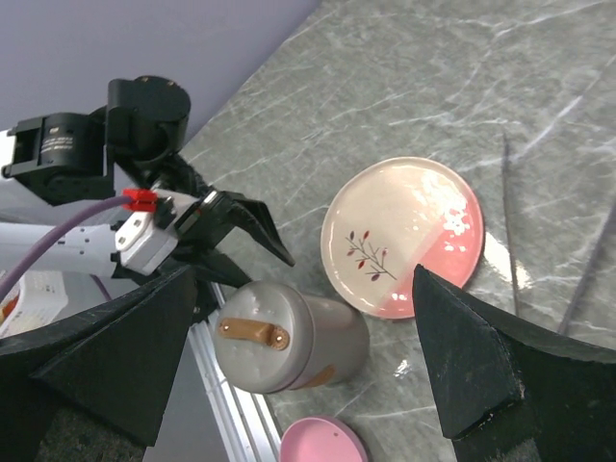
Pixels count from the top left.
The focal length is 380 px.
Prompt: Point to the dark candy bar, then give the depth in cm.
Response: not in this picture

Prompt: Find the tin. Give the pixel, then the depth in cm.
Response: <289, 338>, 34.1 cm

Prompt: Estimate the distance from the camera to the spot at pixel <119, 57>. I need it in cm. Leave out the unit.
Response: 63.6

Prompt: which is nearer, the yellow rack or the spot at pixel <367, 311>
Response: no yellow rack visible

